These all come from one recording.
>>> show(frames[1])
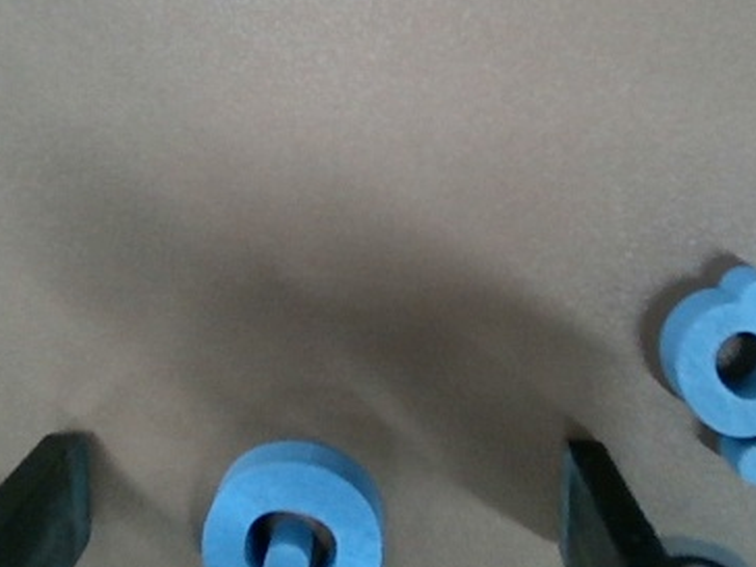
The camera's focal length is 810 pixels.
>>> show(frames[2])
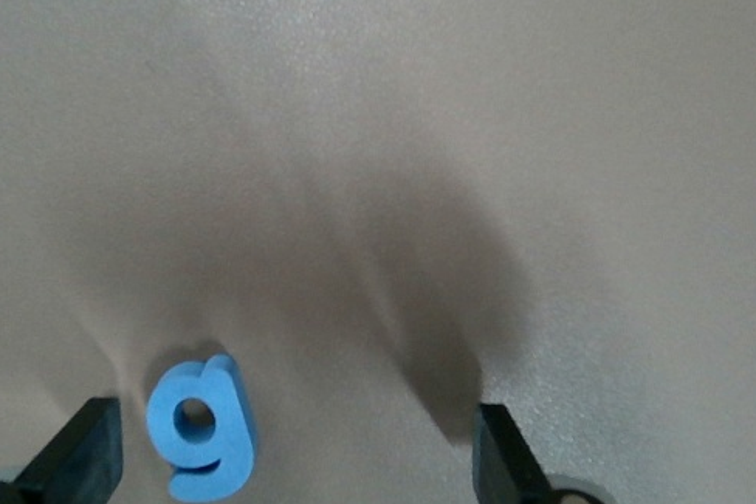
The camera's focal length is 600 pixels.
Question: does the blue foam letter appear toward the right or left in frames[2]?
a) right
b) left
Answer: b) left

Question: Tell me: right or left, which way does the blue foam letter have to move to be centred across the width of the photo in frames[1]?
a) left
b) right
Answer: b) right

